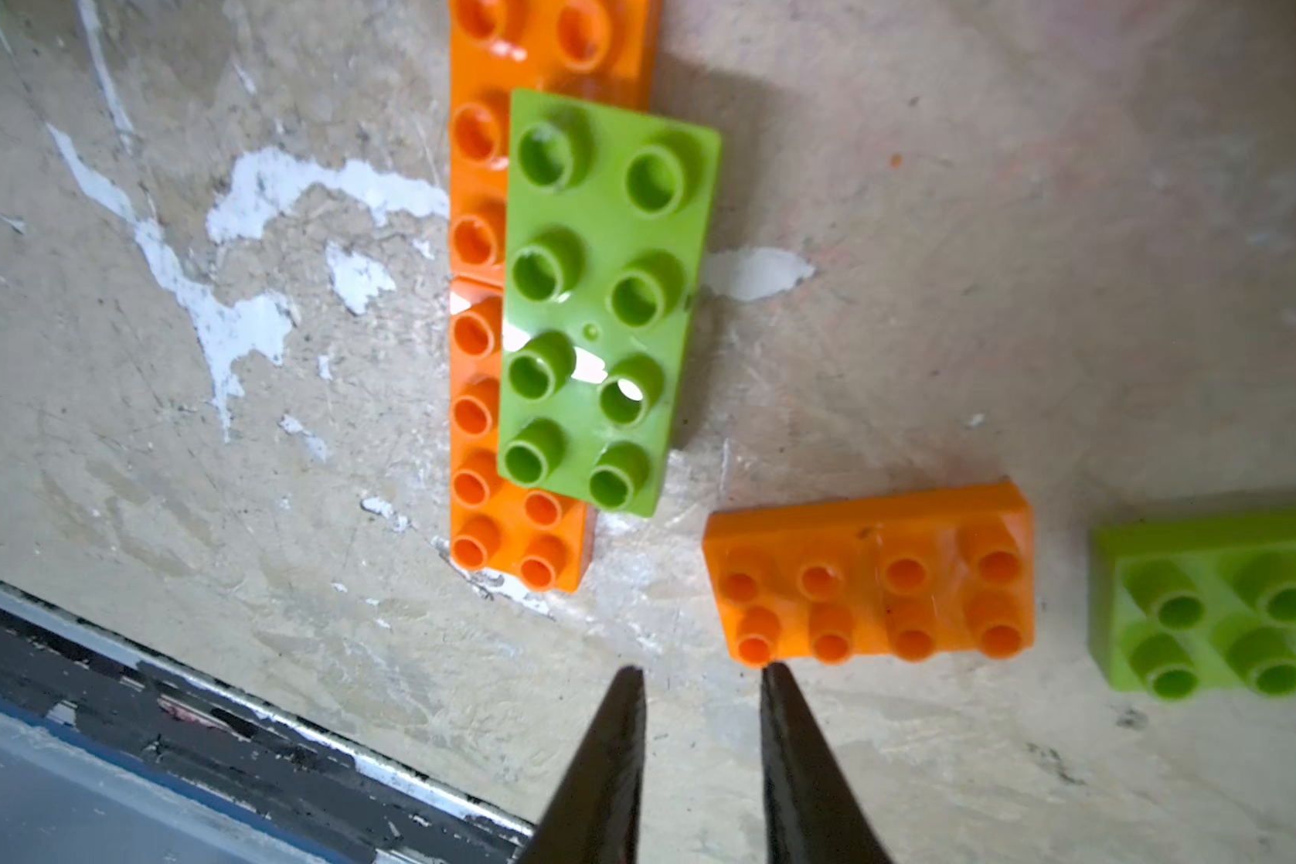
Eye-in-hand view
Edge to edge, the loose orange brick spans 31 mm.
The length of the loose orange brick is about 61 mm.
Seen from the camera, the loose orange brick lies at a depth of 105 mm.
